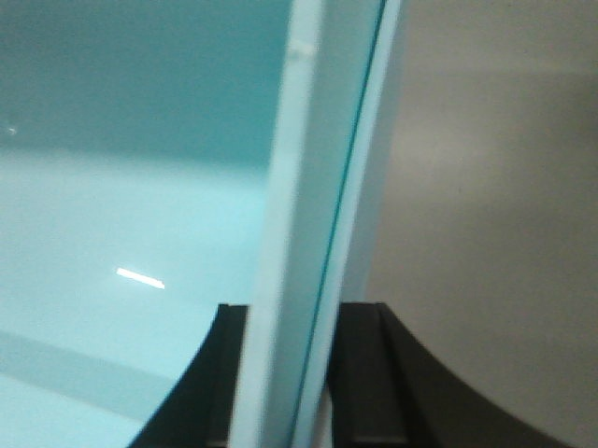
### Quick one: depth of the spot at pixel [261, 378]?
~7.1 cm

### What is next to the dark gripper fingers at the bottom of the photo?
The rim of the pale plastic container is right next to the gripper fingers.

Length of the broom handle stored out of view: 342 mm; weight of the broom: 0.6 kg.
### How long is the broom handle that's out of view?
342 mm

### Range to the spot at pixel [229, 273]?
~21.5 cm

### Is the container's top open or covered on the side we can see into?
Open

### Depth estimate for the bin at pixel [94, 234], please.
~21.2 cm

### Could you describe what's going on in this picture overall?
This is a blurry close-up of the rim of a pale blue-green plastic container, which crosses the middle of the view. Dark gripper fingers show at the bottom edge. A plain greyish-brown surface fills the right side.

